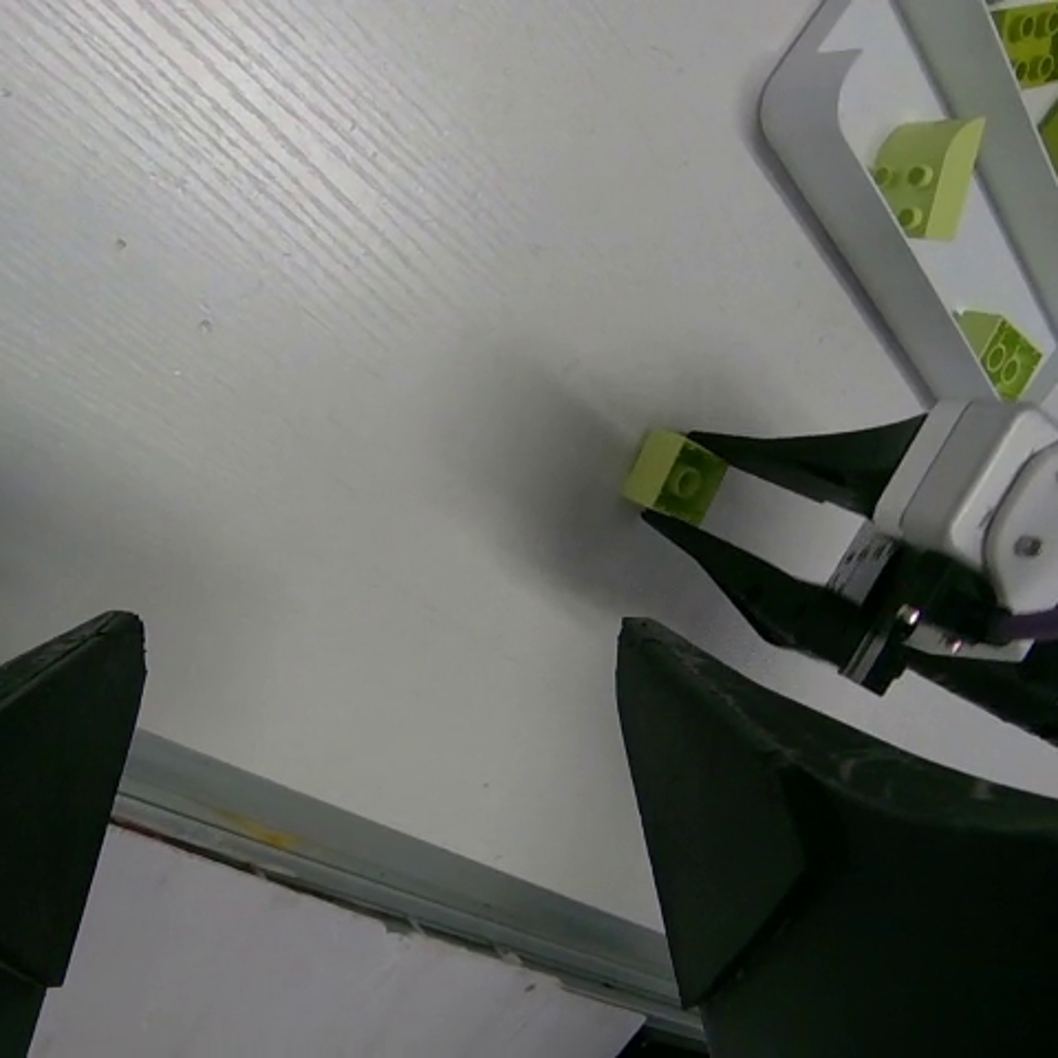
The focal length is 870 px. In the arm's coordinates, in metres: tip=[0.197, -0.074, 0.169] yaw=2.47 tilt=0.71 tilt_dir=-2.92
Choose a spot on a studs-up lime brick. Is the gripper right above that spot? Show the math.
Studs-up lime brick: pixel (924, 164)
Where the gripper would land: (163, 441)
Offset right in the picture ≈ 0.306 m
Offset up in the picture ≈ 0.089 m
Picture right, in the arm's axes = (cos(yaw), sin(yaw)) = (cos(2.47), sin(2.47)) = (-0.783, 0.622)
Picture up, in the arm's axes = (-sin(yaw), cos(yaw)) = (-0.622, -0.783)
Move = offset right · picture right + offset up · picture up = 0.306 · (-0.783, 0.622) + 0.089 · (-0.622, -0.783) = (-0.295, 0.121) m
Target = tip + move = (0.197, -0.074) + (-0.295, 0.121) = (-0.098, 0.047) m
Distance to move = √((-0.295)² + 0.121²) = 0.319 m
Lined up (within 0.02 m)? 0.319 ≥ 0.02, so no
